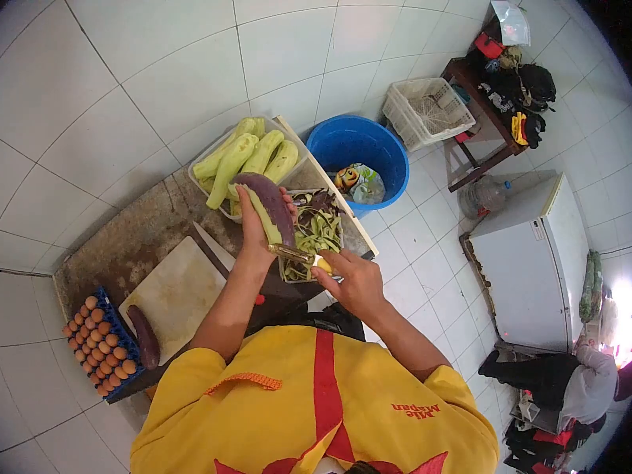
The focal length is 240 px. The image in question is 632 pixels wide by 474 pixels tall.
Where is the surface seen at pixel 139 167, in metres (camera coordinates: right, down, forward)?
(-0.560, -0.229, 0.602)

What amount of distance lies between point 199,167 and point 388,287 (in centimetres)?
128.7

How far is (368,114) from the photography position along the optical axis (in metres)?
1.194

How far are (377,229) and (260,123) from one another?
1.063 m

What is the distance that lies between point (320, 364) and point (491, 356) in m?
1.869

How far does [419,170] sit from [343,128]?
82.0 cm

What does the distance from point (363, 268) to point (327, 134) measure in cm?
90.9

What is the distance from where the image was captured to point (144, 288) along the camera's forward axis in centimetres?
54.7

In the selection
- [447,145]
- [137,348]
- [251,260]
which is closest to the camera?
[251,260]

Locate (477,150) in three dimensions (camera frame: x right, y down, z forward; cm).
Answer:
(119.7, -63.0, 140.7)

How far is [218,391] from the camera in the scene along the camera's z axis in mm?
234

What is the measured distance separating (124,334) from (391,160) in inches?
51.53

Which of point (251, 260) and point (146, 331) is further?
point (146, 331)

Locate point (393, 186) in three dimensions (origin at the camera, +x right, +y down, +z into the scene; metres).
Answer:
(0.393, -0.255, 1.166)

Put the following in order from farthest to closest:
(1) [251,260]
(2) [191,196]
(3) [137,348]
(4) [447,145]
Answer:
(4) [447,145] > (2) [191,196] > (3) [137,348] > (1) [251,260]

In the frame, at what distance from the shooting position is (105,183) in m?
0.492

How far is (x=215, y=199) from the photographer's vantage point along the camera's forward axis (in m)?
0.518

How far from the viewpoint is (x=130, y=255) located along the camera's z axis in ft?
1.848

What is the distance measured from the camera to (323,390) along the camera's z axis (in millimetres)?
252

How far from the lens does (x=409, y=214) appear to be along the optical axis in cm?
156.0

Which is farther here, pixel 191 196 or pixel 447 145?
pixel 447 145

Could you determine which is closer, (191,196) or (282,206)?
(282,206)

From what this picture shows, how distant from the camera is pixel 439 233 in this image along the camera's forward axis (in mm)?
1529
